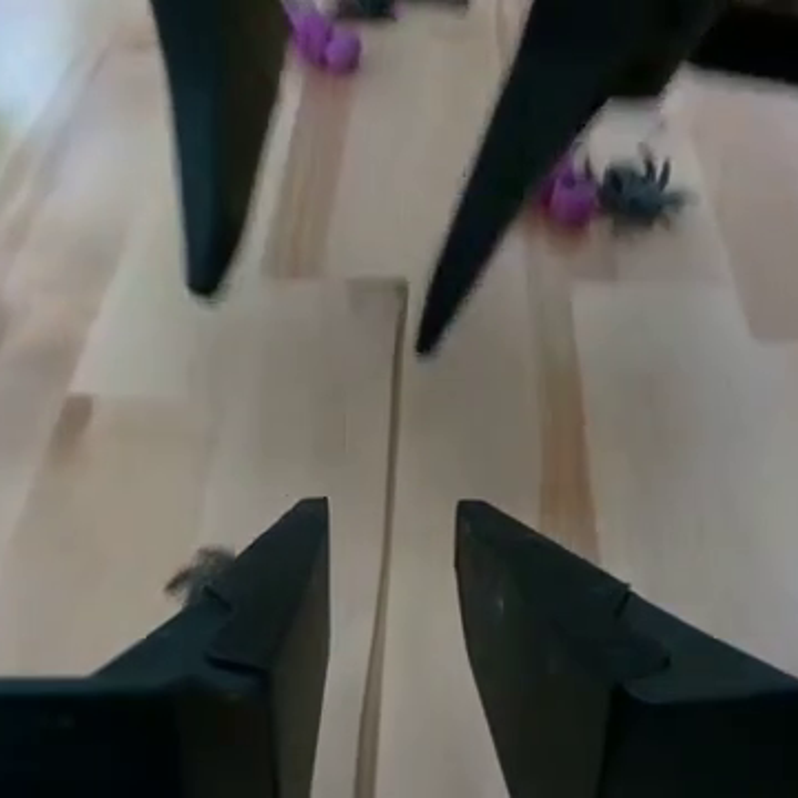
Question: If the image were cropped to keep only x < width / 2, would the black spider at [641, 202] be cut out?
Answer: Yes

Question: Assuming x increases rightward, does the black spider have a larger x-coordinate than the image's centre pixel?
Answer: Yes

